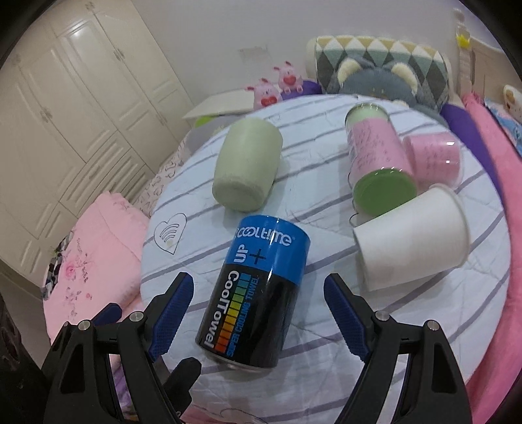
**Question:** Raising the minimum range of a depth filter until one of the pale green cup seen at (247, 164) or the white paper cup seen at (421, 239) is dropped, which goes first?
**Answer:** the white paper cup

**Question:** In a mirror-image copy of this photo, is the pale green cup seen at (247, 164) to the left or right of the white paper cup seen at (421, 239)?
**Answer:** right

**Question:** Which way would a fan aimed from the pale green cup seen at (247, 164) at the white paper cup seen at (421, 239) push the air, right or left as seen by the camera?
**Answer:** right

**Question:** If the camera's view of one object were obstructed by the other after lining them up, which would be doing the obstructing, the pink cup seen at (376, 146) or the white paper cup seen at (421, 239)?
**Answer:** the white paper cup

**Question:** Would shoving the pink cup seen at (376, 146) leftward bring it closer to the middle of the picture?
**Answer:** yes

